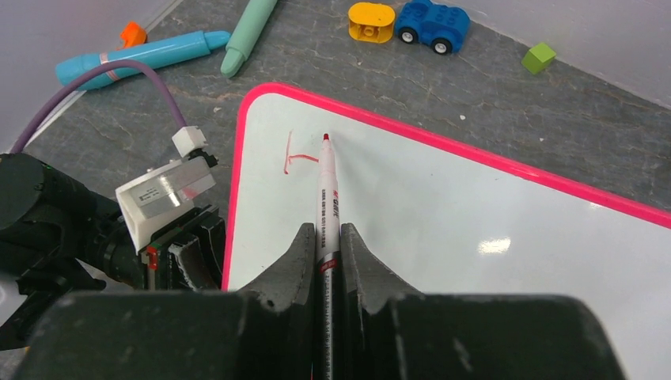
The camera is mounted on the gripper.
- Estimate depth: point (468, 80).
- 45.6 centimetres
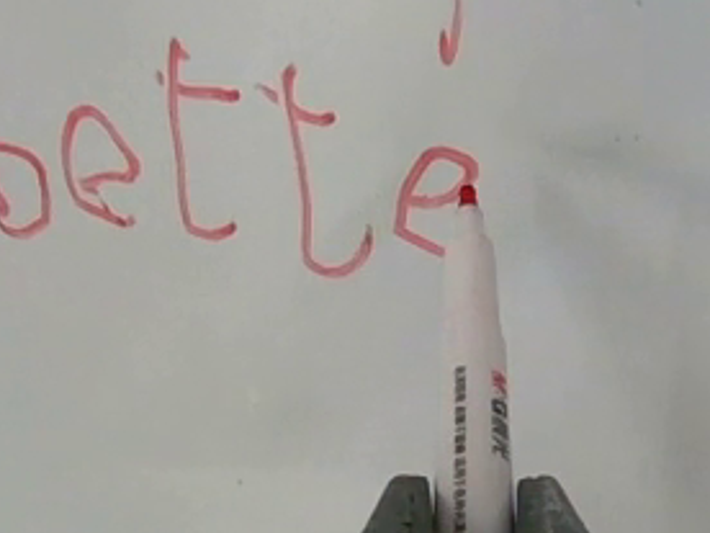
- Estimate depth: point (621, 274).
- 20.8 centimetres
